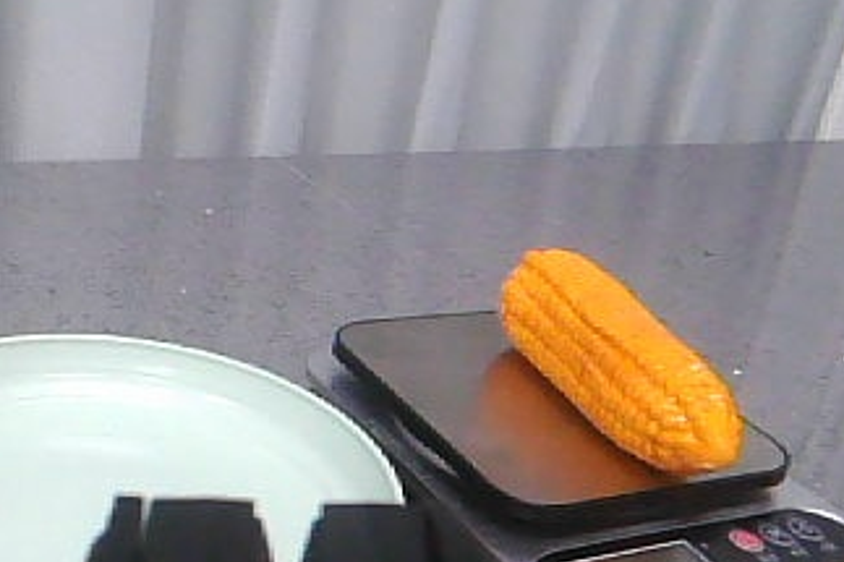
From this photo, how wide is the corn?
It's about 1.8 in across.

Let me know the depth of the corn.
17.9 in or so.

